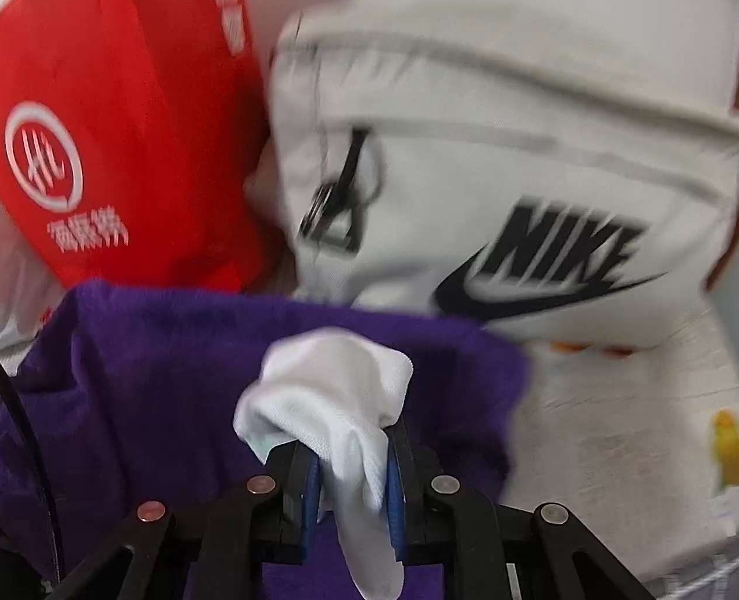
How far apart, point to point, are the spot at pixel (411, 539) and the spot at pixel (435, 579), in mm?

roughly 100mm

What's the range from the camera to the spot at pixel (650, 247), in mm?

roughly 152mm

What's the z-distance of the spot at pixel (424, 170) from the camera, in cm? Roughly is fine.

roughly 16cm

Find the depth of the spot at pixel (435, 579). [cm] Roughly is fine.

roughly 12cm

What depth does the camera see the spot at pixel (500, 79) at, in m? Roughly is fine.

roughly 0.14m

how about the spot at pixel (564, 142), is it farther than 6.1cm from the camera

yes

